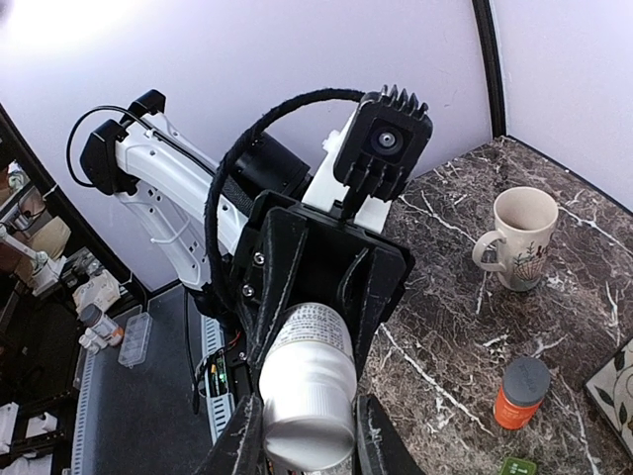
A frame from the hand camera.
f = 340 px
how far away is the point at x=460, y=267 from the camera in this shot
approximately 0.524 m

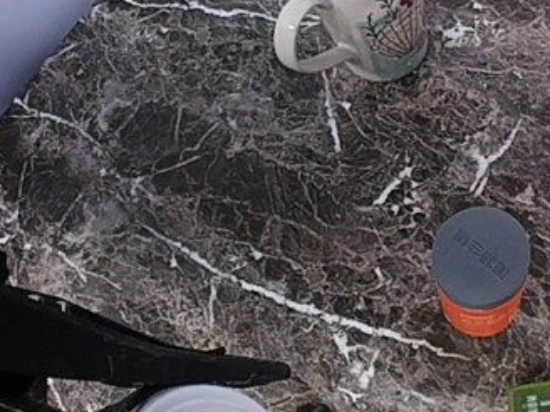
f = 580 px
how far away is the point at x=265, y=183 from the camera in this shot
approximately 0.458 m

